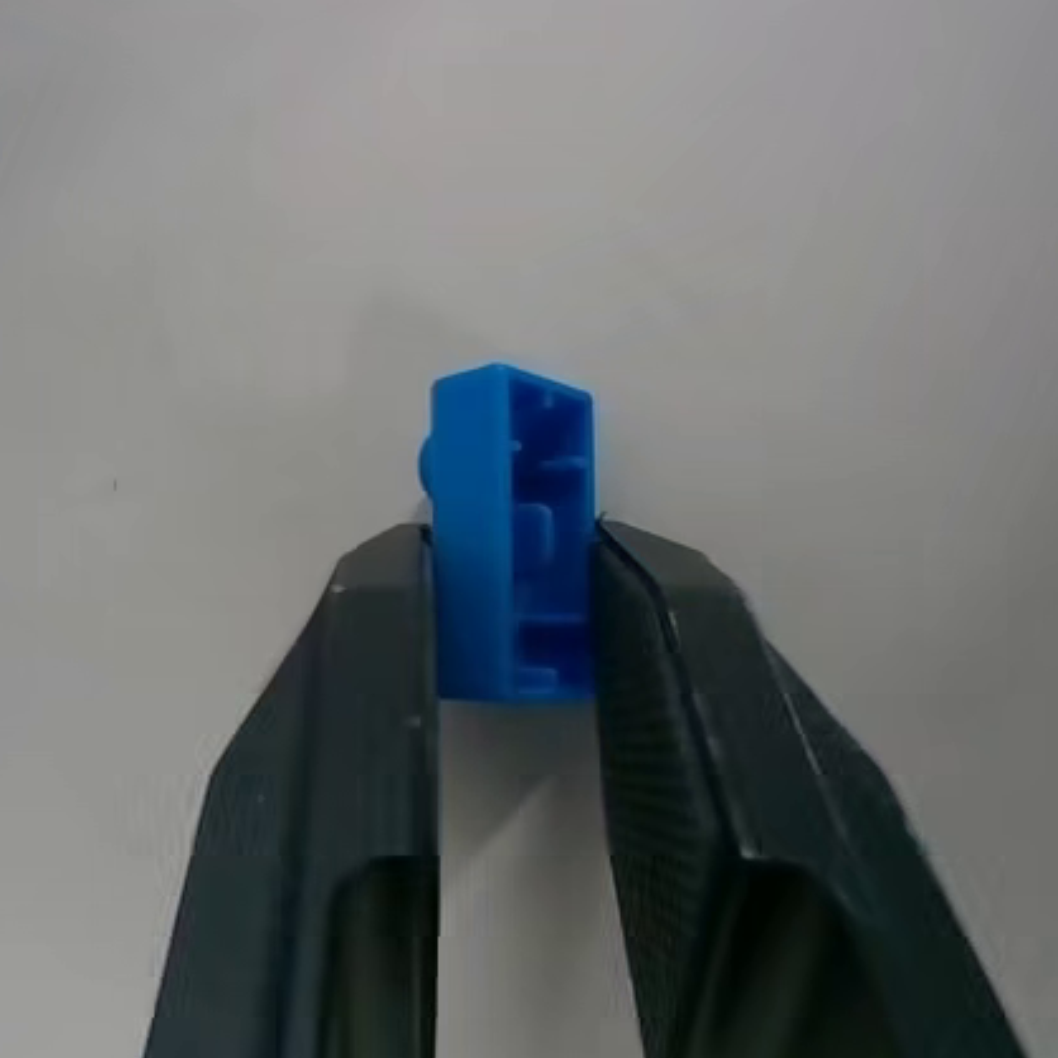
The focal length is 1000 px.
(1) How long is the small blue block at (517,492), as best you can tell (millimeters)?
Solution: 31 mm
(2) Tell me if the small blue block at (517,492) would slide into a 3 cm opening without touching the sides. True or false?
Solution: true
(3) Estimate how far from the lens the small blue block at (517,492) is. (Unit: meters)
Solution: 0.101 m
